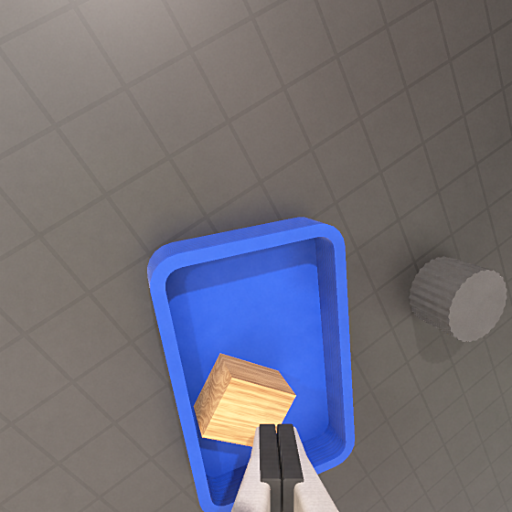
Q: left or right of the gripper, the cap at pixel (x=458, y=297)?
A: Right.
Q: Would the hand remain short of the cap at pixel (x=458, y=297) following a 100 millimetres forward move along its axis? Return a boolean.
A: False
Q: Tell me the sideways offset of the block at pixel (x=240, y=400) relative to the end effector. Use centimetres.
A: 1.7 centimetres to the left.
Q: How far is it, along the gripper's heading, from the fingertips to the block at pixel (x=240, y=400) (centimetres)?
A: 1.8 centimetres.
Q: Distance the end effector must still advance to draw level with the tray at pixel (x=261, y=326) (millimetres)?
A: 42 millimetres.
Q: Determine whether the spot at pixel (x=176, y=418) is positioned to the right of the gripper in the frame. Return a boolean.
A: False
